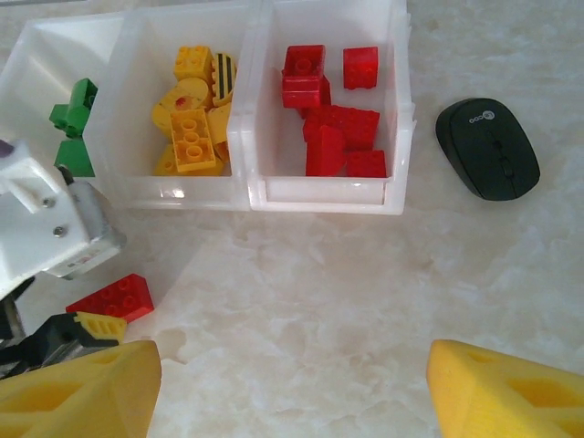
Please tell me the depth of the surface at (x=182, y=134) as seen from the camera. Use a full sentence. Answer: Measured from the camera, the surface at (x=182, y=134) is 31.5 cm away.
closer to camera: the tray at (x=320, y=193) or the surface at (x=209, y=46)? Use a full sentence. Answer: Comparing how far the tray at (x=320, y=193) and the surface at (x=209, y=46) are from the camera, the nearer is the tray at (x=320, y=193).
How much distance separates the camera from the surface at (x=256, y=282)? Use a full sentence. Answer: Measured from the camera, the surface at (x=256, y=282) is 29.9 cm away.
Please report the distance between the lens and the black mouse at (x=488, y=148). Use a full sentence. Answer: Relative to the camera, the black mouse at (x=488, y=148) sits at a depth of 28.1 cm.
